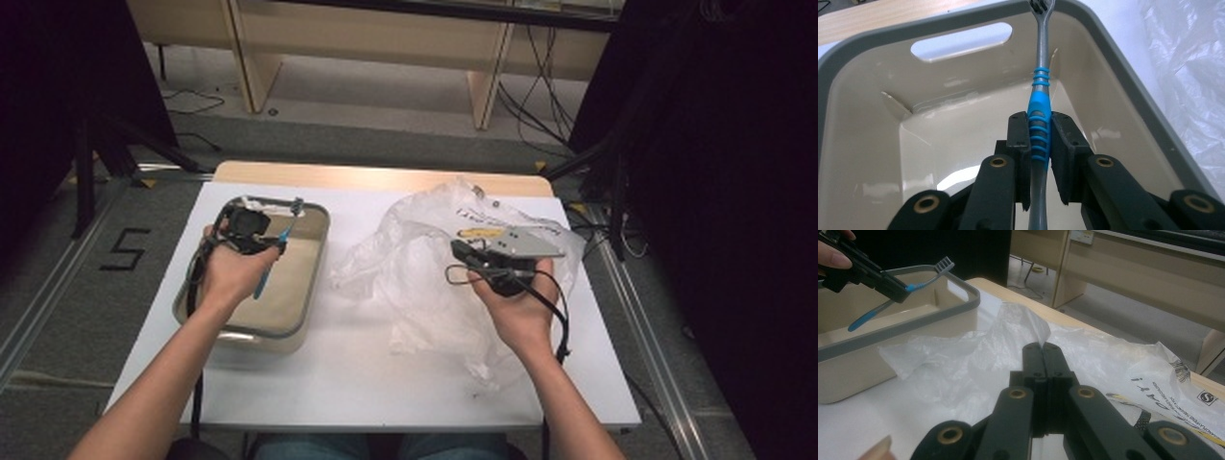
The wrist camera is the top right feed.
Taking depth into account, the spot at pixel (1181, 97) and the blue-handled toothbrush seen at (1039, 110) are 21 cm apart.
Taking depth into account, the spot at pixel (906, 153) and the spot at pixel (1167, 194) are 21 cm apart.
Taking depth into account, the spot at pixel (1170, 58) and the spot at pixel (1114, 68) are 15 cm apart.
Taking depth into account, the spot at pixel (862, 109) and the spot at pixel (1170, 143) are 21 cm apart.
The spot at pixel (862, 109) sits 16 cm from the camera.
